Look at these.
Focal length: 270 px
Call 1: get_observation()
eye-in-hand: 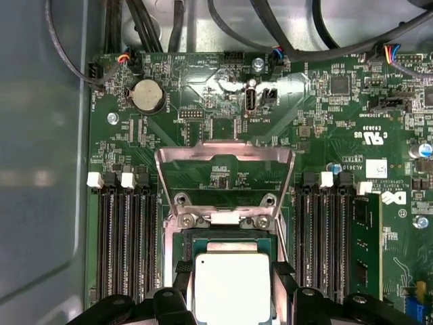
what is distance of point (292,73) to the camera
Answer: 17.1 cm.
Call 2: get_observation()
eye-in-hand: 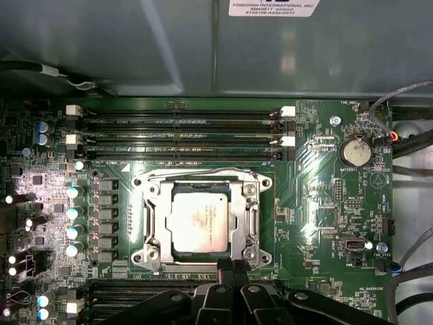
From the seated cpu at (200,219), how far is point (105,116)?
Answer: 10.1 cm.
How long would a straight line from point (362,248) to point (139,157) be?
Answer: 17.1 cm.
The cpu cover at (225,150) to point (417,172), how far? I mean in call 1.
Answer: 12.1 cm.
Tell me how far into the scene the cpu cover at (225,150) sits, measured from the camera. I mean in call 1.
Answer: 17.0 cm.
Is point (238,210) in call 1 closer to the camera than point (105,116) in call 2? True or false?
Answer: True.
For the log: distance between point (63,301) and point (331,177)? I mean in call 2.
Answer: 21.9 cm.
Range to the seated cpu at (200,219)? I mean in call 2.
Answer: 18.9 cm.
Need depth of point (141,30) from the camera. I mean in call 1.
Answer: 18.7 cm.
